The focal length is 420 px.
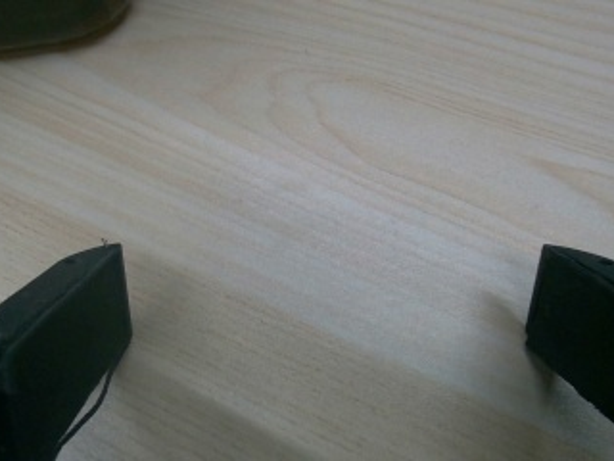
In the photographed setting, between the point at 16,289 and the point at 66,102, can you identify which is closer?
the point at 16,289

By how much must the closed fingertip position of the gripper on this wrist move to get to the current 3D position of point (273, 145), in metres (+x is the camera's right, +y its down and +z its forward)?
(-0.014, -0.032, 0.010)

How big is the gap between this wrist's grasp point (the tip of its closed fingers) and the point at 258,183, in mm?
27

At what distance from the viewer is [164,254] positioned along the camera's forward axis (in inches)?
4.15

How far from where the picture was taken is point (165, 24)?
0.146 metres

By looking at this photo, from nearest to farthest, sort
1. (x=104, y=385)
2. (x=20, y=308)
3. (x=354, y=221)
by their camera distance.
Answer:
(x=20, y=308)
(x=104, y=385)
(x=354, y=221)

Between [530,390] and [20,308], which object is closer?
[20,308]

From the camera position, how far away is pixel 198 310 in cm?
9.9

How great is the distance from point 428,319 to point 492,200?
0.040 meters

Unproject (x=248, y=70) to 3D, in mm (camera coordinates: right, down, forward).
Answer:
(-19, -53, 136)

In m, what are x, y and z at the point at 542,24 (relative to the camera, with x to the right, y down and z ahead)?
(0.083, -0.073, 0.150)

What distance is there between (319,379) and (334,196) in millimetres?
48

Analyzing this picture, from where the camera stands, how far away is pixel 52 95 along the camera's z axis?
12.9 centimetres

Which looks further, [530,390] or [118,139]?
[118,139]

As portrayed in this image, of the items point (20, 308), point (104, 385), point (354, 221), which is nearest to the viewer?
point (20, 308)

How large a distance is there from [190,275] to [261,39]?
0.289 ft

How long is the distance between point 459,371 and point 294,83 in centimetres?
9.6

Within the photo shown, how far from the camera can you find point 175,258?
0.344ft

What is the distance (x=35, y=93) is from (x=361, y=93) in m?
0.104

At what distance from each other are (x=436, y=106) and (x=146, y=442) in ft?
0.393

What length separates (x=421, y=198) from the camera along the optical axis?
115 mm

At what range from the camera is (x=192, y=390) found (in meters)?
0.091

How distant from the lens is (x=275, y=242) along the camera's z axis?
108 mm

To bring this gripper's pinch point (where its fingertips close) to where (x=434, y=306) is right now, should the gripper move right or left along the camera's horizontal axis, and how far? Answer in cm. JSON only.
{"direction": "right", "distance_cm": 2.7}

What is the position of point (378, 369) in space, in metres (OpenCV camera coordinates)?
(0.016, 0.031, 0.094)

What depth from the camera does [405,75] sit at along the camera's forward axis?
0.137 m

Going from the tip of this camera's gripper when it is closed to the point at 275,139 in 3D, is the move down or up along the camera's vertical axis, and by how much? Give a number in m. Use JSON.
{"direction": "up", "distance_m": 0.033}
